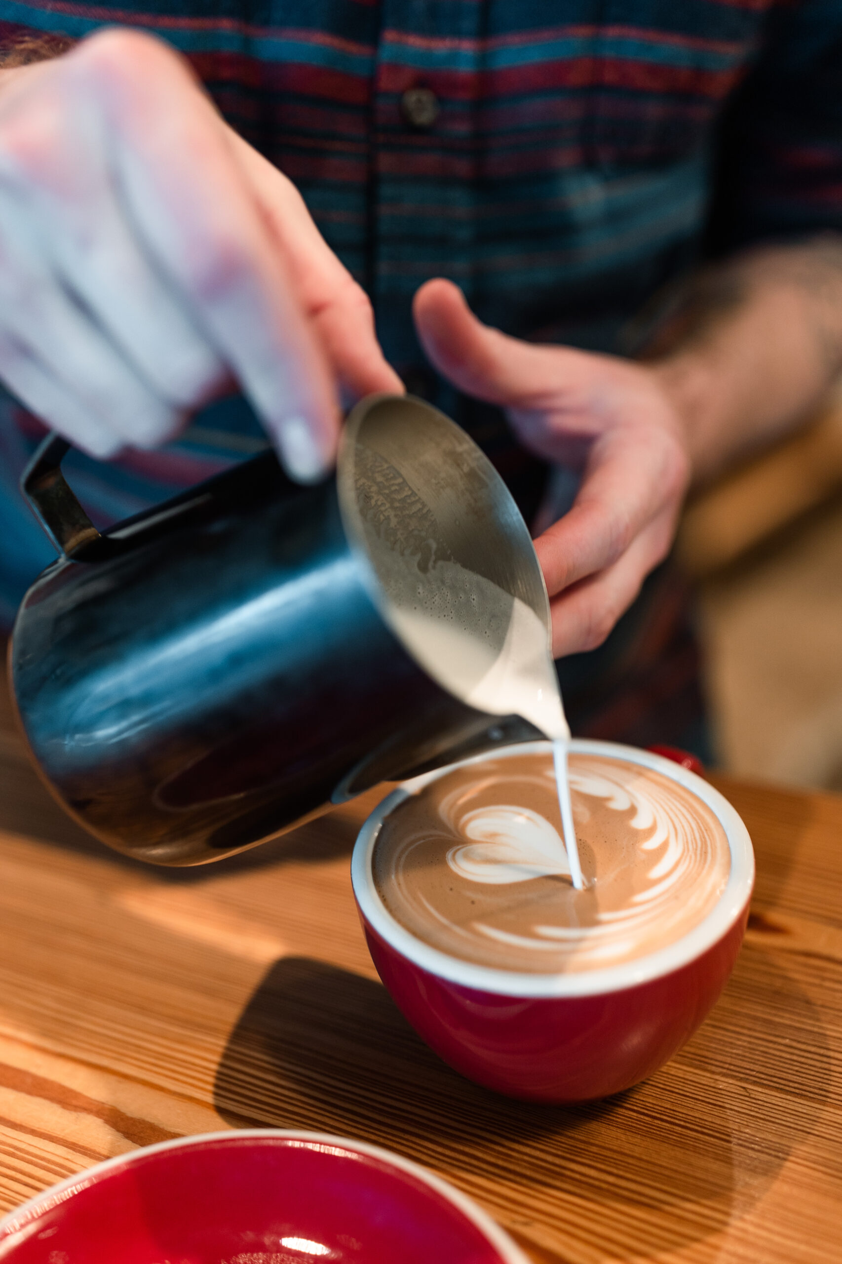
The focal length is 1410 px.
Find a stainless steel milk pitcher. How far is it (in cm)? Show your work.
Pixel: (259, 639)
Endpoints: (36, 760), (514, 502)
Size in the image = √((514 - 36)² + (760 - 502)²) = 543 px
Actual size ≈ 12.8 cm
Distance from the camera = focal length × actual size / size in the image = 1410 × 12.8 / 543 = 33.2 cm
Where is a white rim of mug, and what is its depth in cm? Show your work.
Pixel: (587, 977)
Endpoints: (359, 905), (753, 875)
Size in the image = √((753 - 359)² + (905 - 875)²) = 395 px
Actual size ≈ 9.7 cm
Distance from the camera = focal length × actual size / size in the image = 1410 × 9.7 / 395 = 34.6 cm
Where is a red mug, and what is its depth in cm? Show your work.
Pixel: (560, 1005)
Endpoints: (393, 998), (739, 948)
Size in the image = √((739 - 393)² + (998 - 948)²) = 350 px
Actual size ≈ 8.6 cm
Distance from the camera = focal length × actual size / size in the image = 1410 × 8.6 / 350 = 34.6 cm
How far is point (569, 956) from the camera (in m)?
0.348
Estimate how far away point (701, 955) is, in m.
0.341
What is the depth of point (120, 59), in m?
0.288
